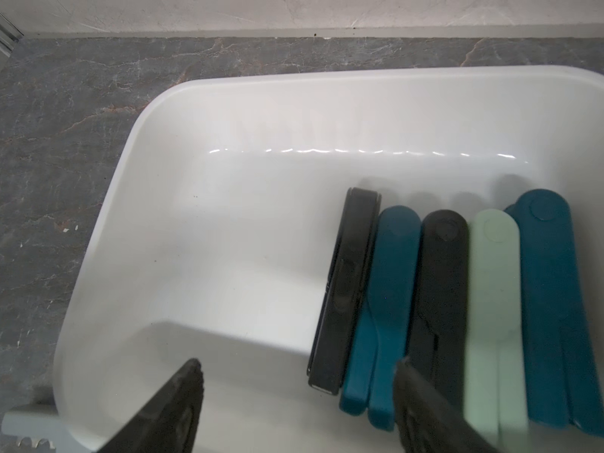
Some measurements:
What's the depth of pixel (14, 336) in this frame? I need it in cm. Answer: 25 centimetres
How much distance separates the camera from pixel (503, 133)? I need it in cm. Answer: 19 centimetres
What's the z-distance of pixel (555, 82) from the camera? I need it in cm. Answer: 16 centimetres
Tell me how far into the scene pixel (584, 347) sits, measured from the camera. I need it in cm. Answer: 15 centimetres
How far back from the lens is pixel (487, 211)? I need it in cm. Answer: 18 centimetres
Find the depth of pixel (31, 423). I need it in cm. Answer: 20 centimetres
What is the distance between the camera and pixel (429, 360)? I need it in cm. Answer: 17 centimetres
